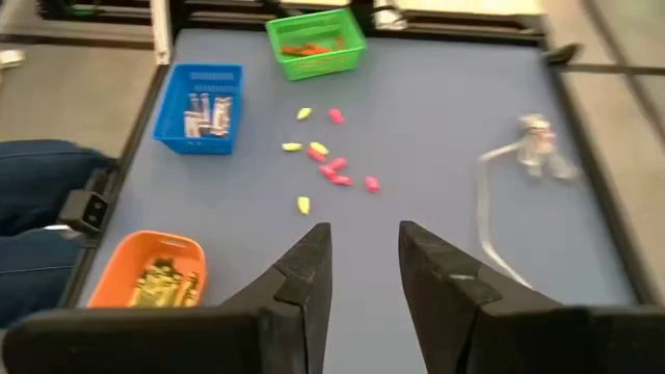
Looking at the blue bin seen at [215, 79], how wide is it (cm)?
Roughly 11.9 centimeters.
Straight-line distance, the blue bin seen at [215, 79] to the orange bin seen at [149, 245] (cm)?
30.1 centimeters
the depth at the orange bin seen at [149, 245] (cm)?
41.8 centimeters or so.
